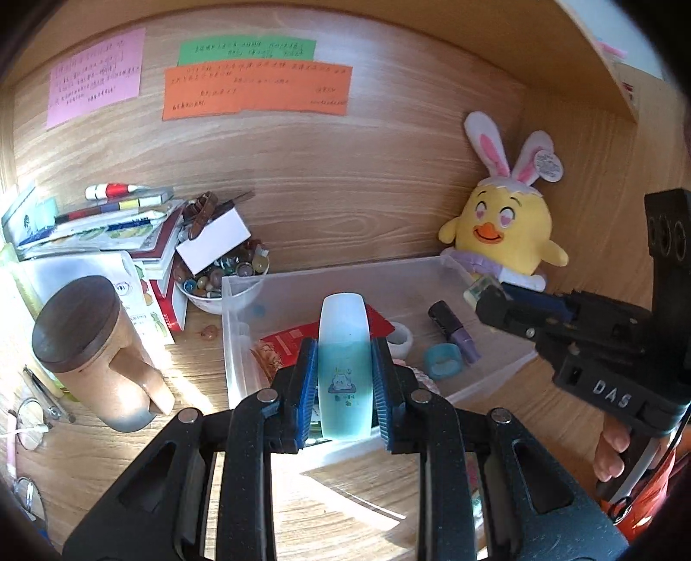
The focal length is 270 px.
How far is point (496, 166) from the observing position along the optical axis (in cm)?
33.3

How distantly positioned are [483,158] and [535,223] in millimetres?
131

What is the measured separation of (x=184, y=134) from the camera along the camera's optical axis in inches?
8.57

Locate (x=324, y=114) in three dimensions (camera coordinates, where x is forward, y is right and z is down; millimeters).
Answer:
(262, -25, -189)

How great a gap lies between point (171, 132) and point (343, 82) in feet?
0.658

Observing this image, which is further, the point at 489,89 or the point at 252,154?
the point at 489,89

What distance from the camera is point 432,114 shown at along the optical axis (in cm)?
29.9

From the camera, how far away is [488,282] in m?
0.159

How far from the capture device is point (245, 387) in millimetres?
199

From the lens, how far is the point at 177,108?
0.195 metres

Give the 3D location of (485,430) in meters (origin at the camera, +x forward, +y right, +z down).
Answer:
(0.063, 0.042, 0.046)

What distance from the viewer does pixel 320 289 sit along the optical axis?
10.32 inches

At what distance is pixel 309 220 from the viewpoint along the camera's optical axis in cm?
34.1

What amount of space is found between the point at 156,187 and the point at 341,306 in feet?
0.885

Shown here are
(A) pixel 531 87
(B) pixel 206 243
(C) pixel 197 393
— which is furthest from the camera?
(A) pixel 531 87

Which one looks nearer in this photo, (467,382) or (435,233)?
(467,382)

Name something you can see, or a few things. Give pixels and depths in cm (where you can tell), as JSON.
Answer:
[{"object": "white ring", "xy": [399, 339]}, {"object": "dark lid", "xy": [87, 345]}, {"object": "red packet", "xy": [289, 337], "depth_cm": 23.7}, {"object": "blue ring", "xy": [442, 360]}, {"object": "purple tube", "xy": [457, 332], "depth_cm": 28.0}, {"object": "clear plastic box", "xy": [302, 281]}]

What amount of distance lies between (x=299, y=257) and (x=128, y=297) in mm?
235
